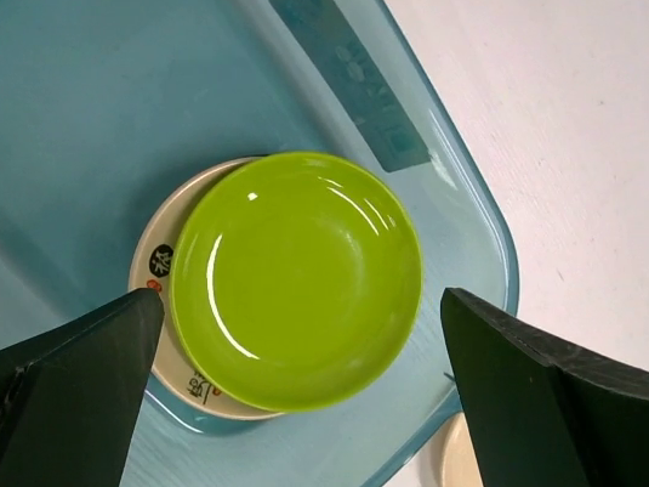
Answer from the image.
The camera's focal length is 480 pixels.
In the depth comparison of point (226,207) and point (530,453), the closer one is point (530,453).
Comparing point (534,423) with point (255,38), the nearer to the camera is point (534,423).
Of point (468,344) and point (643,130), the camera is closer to point (468,344).
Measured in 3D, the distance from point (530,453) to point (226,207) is 20.4 cm.
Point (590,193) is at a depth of 39.8 cm.
